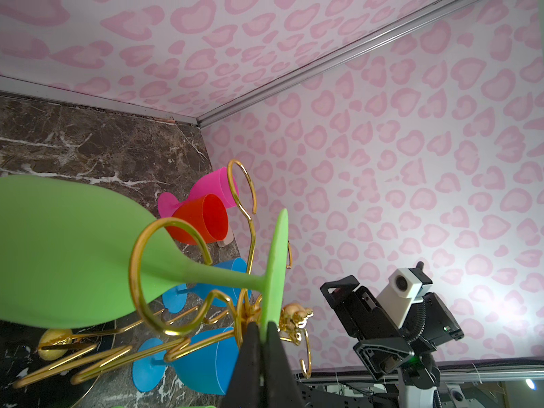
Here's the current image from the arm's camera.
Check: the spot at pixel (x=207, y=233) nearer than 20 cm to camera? No
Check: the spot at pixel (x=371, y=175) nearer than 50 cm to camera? No
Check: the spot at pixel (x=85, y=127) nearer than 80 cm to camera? Yes
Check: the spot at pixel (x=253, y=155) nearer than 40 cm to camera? No
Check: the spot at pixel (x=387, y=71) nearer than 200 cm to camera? Yes
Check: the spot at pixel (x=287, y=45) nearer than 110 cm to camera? Yes
